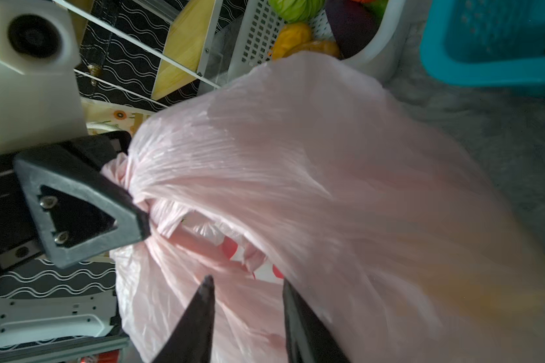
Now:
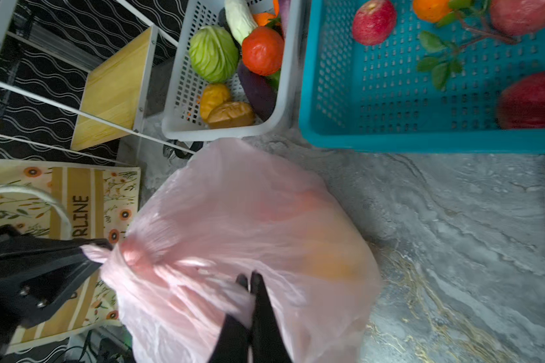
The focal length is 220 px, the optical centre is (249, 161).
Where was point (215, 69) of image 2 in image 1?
[295, 0]
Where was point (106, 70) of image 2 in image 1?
[182, 17]
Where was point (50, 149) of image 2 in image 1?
[140, 100]
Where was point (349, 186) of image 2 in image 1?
[494, 168]
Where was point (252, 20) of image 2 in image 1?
out of view
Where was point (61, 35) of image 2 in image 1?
out of view
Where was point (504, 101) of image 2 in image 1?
out of view
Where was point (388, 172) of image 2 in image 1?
out of view
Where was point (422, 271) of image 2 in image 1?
out of view
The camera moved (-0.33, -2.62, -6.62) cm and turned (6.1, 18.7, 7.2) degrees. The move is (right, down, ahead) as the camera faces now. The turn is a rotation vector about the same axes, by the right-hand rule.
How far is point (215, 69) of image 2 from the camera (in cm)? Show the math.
Same point in image 1: (295, 0)
Lens distortion: small, but non-square pixels can throw off triangulation
Depth by eye: about 41.8 cm
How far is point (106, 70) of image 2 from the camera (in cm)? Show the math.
Same point in image 1: (182, 17)
Lens distortion: small, but non-square pixels can throw off triangulation
Depth by eye: about 50.1 cm
